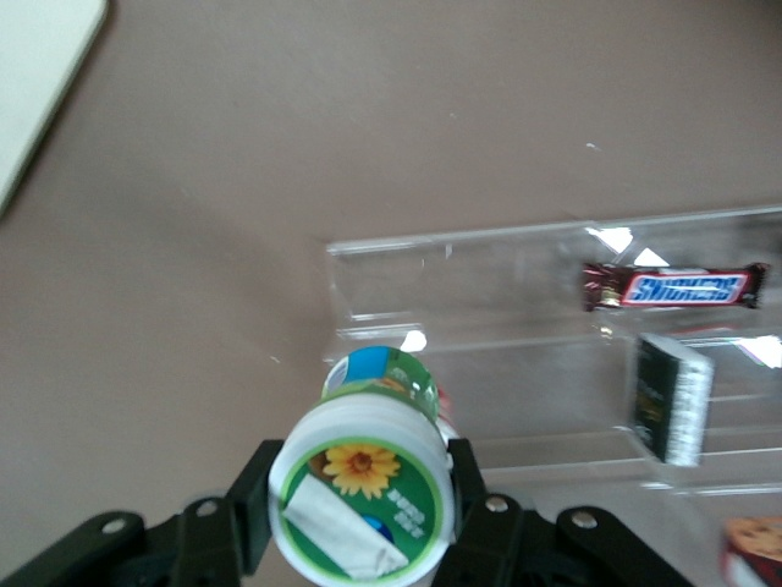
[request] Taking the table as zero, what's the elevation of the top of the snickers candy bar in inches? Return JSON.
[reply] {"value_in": 2.0}
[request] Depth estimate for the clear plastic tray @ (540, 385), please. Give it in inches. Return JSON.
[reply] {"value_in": 17.5}
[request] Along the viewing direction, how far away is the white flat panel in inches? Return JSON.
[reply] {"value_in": 16.1}
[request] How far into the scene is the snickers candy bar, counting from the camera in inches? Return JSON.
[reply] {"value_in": 15.3}
